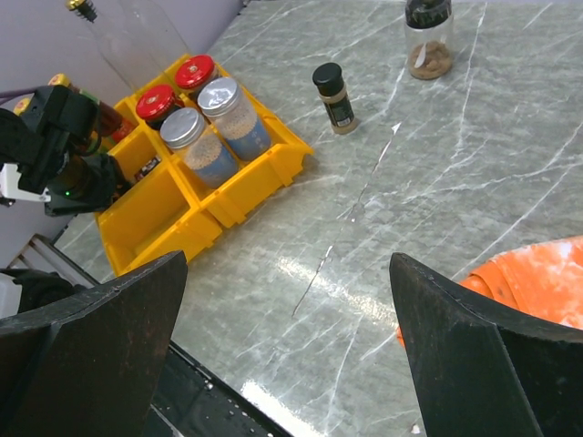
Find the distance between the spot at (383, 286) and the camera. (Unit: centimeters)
Somewhere near 42.1 centimeters.
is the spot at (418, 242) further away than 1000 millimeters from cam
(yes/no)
No.
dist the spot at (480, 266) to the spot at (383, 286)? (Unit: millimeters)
108 millimeters or so.
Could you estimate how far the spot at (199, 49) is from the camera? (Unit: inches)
I'd estimate 33.5 inches.
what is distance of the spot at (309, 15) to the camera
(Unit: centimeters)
74.5 centimeters or so.
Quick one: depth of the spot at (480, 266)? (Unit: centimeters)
Maybe 36.0 centimeters.
